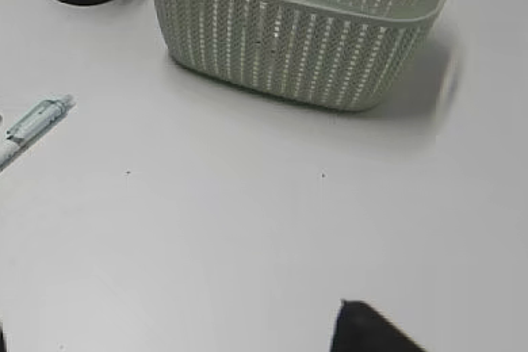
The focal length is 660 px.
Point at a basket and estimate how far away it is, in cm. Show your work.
Pixel: (331, 44)
Edge pixels: (157, 14), (437, 14)
Apparent size = 437 - 157 = 280 px
Real size ~ 18.9 cm
Depth = focal length * real size / apparent size = 660 * 18.9 / 280 = 44.5 cm
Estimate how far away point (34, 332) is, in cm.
37.2
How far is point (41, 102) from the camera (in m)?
0.482
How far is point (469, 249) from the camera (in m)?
0.411
